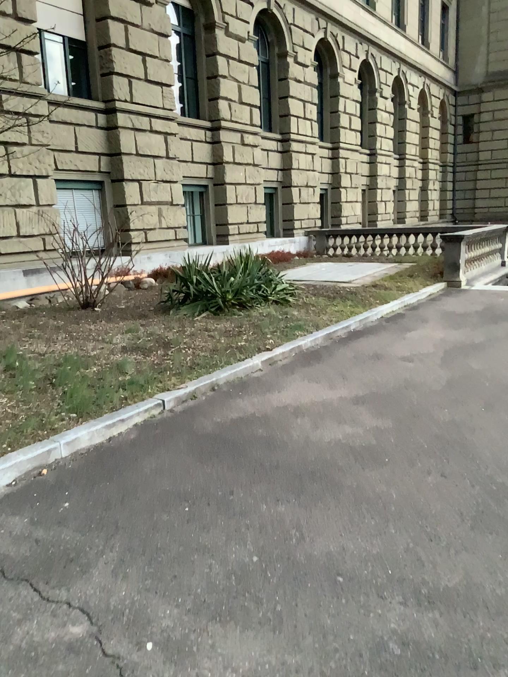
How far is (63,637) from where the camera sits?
6.91 feet

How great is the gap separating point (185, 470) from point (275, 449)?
63 cm

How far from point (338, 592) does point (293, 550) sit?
13.5 inches

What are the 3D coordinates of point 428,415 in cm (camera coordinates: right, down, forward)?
(133, 64, 425)

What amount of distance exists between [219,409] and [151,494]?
1370mm

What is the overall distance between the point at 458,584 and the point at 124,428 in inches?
98.9

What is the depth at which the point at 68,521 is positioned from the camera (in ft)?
9.49

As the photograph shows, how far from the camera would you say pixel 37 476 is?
11.2 ft

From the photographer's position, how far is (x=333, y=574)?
8.05 ft

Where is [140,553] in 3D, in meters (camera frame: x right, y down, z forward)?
(-0.52, 1.03, 2.62)

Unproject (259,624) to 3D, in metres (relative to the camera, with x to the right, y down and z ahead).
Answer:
(0.02, 1.13, 2.17)

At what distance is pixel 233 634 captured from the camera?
2109 millimetres

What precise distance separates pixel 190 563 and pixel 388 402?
2.47 meters

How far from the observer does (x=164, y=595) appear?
2.33 metres

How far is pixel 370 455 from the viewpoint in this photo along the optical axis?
362cm

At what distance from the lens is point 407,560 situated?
2537mm

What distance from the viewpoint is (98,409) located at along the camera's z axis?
14.1 feet
